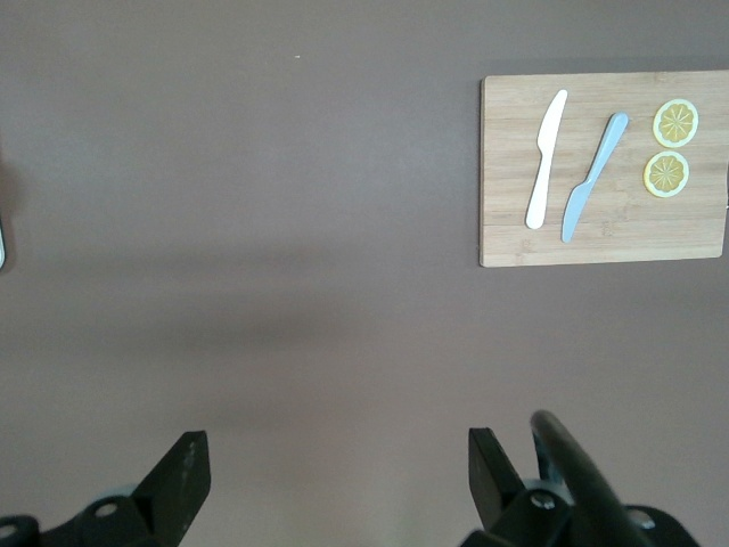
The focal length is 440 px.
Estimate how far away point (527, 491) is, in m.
0.111
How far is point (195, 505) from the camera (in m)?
0.135
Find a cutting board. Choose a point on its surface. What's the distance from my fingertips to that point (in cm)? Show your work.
Where the fingertips would meet: pixel (338, 435), depth ≈ 16.4 cm
Cutting board: pixel (629, 225), depth ≈ 58.6 cm
Ahead = object depth - fingertip depth = 58.6 - 16.4 = 42.2 cm
Right of the fingertips ≈ 36.1 cm
Down from the fingertips ≈ -12.7 cm
Straight-line distance = √(ahead² + right² + down²) = √(42.2² + 36.1² + (-12.7)²) = 57.0 cm
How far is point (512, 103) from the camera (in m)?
0.549
